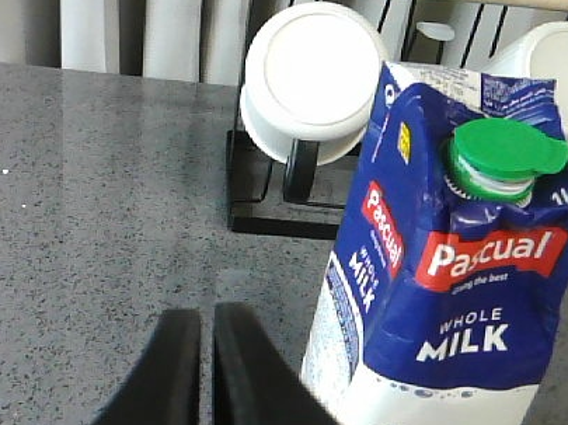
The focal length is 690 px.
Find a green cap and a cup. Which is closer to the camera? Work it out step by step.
Green cap: pixel (498, 154), depth ~ 22.1 cm
Cup: pixel (314, 56), depth ~ 41.3 cm
Depths: 22.1 < 41.3
Answer: green cap
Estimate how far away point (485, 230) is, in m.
0.22
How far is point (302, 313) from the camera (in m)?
0.43
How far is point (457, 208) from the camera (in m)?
0.22
